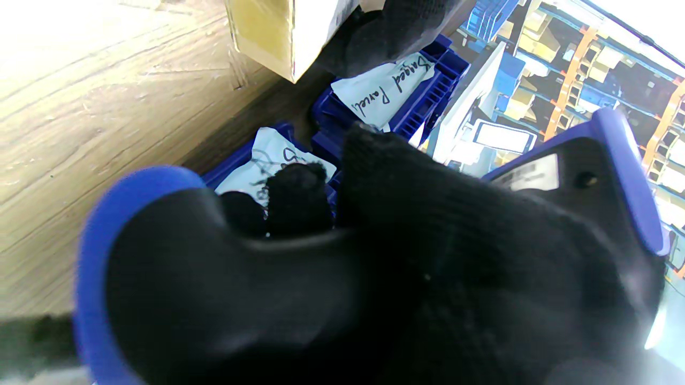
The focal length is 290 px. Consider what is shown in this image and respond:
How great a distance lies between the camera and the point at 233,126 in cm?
29.7

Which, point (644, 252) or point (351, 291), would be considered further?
point (644, 252)

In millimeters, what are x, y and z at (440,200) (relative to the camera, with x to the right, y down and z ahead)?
(24, 3, 74)

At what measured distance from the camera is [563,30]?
1011 millimetres

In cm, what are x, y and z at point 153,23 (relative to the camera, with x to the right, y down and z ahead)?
(-11.6, -9.9, 17.3)

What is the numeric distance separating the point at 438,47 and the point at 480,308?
425 mm

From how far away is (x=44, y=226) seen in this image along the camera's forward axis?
0.198 meters

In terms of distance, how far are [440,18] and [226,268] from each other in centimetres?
19.3

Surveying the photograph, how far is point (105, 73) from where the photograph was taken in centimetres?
16.8

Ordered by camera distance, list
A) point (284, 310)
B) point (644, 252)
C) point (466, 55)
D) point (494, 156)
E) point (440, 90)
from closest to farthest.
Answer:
point (284, 310), point (644, 252), point (440, 90), point (494, 156), point (466, 55)

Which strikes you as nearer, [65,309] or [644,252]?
[644,252]

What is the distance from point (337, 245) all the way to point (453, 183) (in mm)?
34

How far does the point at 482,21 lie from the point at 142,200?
4.058 ft

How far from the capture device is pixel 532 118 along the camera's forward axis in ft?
2.779

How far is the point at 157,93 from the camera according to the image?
204 mm

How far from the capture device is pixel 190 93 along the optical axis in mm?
228

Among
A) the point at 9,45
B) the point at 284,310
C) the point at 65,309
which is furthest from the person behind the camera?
the point at 65,309

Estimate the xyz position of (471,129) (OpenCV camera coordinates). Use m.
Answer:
(0.342, -0.165, 0.808)

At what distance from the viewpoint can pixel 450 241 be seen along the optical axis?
0.071 m

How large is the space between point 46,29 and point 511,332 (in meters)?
0.219

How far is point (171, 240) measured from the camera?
2.55 inches

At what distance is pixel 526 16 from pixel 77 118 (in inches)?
51.59

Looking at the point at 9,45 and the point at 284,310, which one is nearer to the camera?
the point at 284,310
